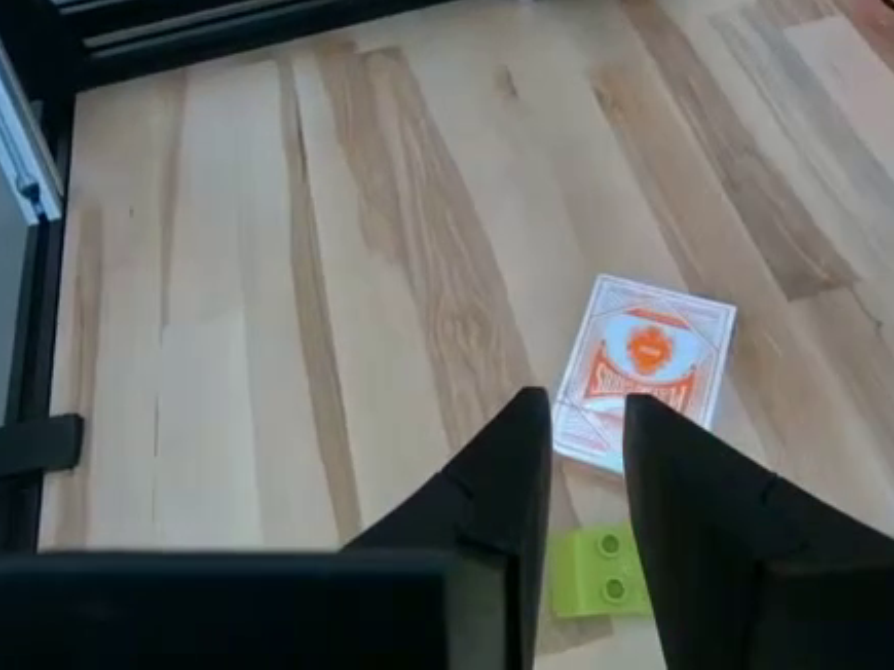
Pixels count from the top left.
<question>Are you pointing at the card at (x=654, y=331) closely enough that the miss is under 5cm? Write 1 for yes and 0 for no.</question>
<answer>0</answer>
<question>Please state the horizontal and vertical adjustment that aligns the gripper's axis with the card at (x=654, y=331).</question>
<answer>4.7cm right and 6.3cm down</answer>
